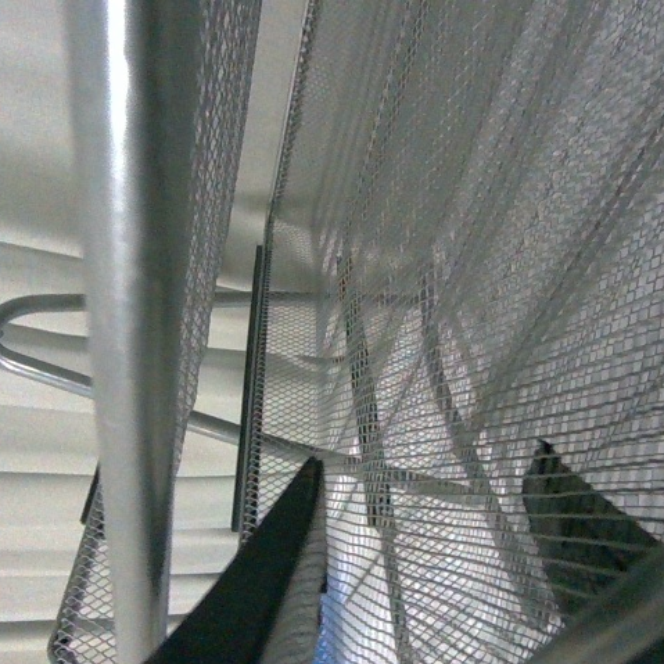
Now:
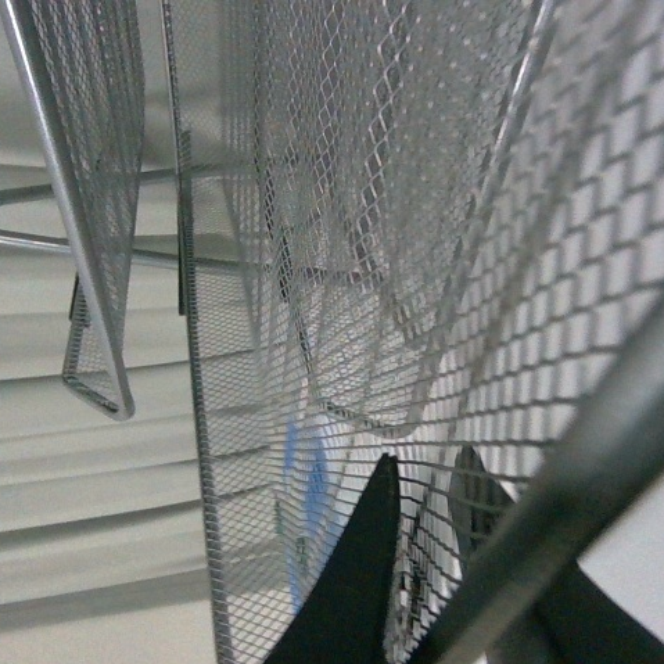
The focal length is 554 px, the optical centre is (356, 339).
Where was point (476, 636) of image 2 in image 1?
on the gripper
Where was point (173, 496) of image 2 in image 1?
hidden
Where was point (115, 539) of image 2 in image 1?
hidden
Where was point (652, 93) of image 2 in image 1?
out of view
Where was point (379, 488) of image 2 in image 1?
on the gripper
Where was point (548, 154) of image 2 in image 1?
out of view
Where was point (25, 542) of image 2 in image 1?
out of view
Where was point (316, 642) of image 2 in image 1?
on the gripper
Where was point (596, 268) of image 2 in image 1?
out of view
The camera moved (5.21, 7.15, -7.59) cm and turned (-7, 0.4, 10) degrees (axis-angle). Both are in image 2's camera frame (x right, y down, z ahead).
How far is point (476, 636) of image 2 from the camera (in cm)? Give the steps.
Match in image 1: it moves with the camera, so can't triangulate
Depth by eye ≈ 8.3 cm
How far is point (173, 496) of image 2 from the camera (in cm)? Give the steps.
Match in image 1: hidden, so can't triangulate
Depth by eye ≈ 84.7 cm
